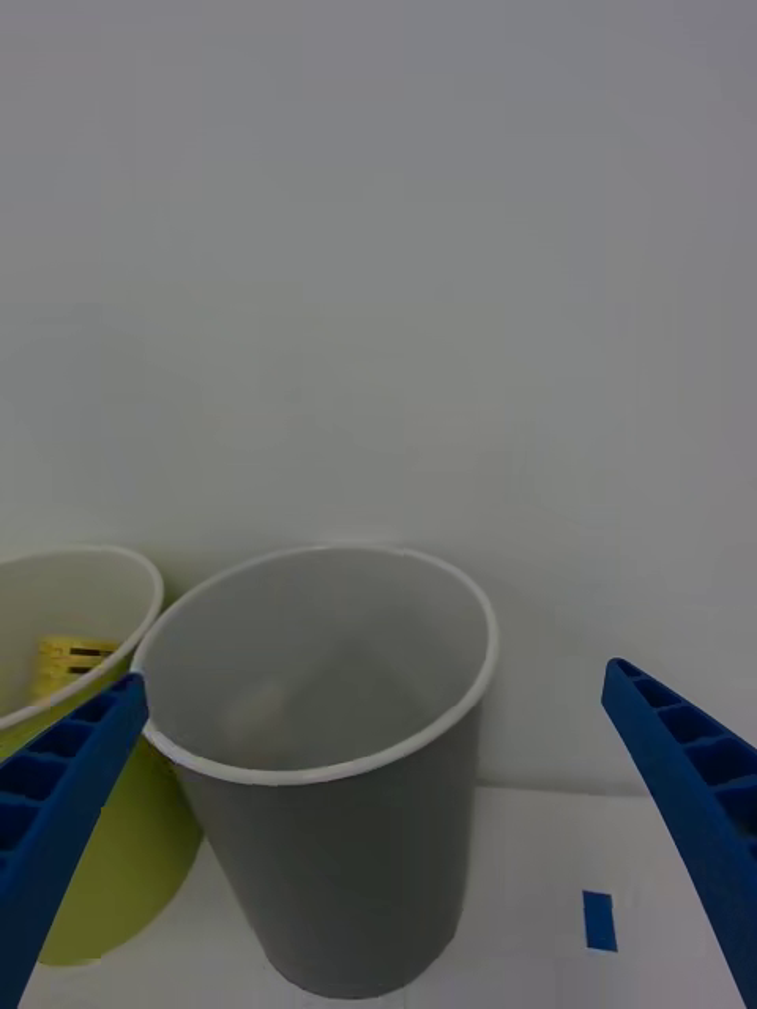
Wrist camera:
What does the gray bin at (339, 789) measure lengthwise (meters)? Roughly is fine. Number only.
0.28
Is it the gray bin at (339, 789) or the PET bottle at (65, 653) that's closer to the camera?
gray bin
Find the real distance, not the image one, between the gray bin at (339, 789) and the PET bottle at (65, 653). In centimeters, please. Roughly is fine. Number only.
30
